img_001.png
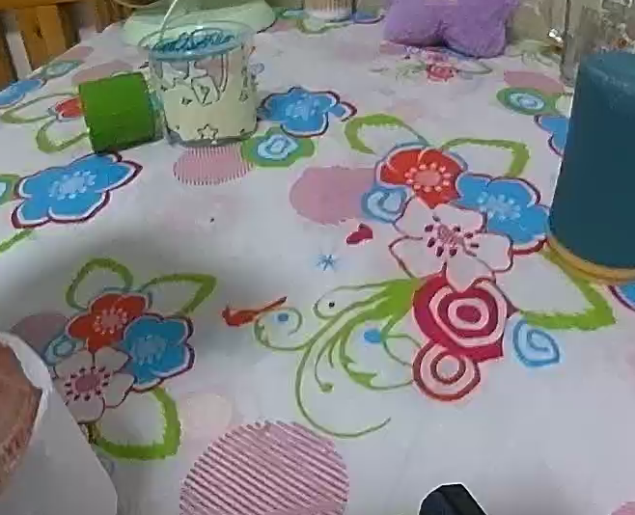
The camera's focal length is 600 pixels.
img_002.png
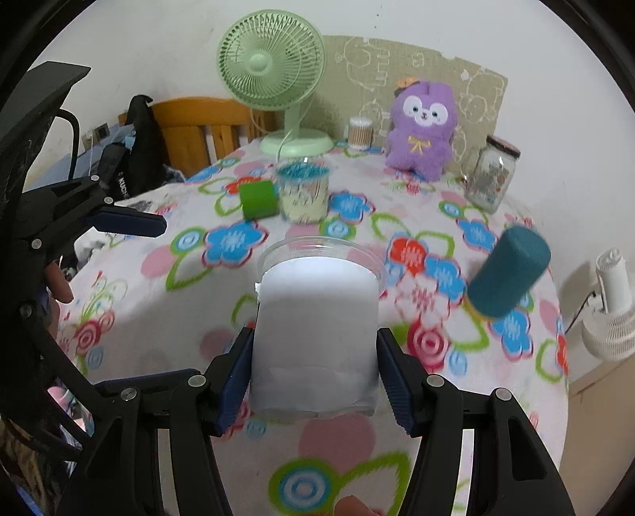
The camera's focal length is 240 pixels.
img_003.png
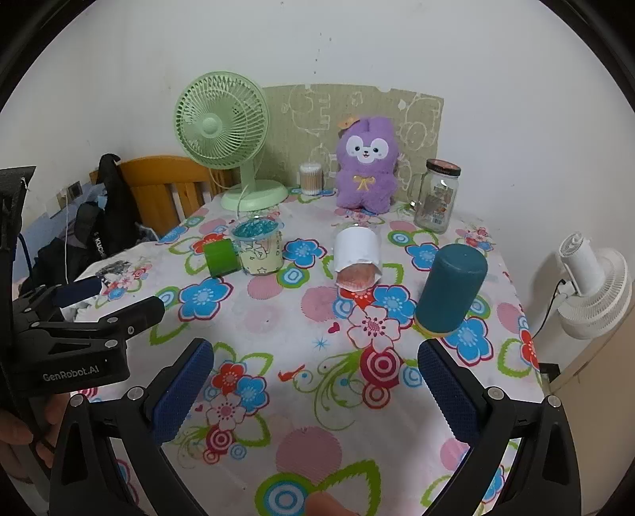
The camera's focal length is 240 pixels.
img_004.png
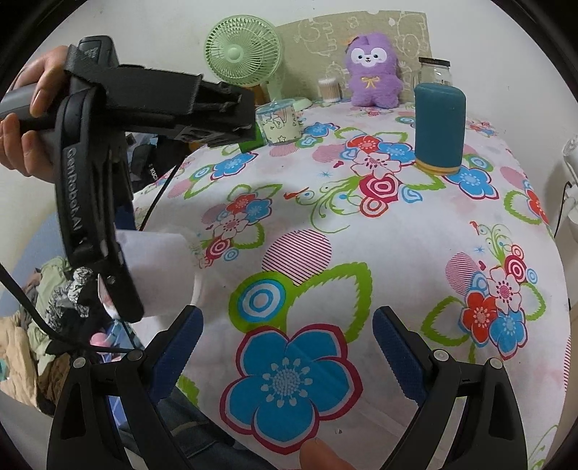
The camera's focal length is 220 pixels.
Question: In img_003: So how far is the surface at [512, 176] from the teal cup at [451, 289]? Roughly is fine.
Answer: approx. 0.49m

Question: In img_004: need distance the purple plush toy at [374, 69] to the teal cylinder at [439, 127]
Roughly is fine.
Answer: approx. 0.35m

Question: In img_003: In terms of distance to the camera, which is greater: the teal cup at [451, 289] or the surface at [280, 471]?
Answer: the teal cup at [451, 289]

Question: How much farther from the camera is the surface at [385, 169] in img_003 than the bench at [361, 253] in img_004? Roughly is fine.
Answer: 0.30m

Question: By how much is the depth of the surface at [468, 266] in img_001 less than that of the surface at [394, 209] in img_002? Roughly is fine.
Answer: 0.06m

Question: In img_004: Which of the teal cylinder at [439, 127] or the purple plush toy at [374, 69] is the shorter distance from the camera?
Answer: the teal cylinder

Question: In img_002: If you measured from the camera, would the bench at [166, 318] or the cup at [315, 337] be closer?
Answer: the cup

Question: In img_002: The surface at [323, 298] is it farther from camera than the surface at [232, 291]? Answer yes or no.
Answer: no

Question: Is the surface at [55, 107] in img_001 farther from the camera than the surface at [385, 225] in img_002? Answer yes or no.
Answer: yes

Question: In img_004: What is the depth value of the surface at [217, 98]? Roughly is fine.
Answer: approx. 0.09m

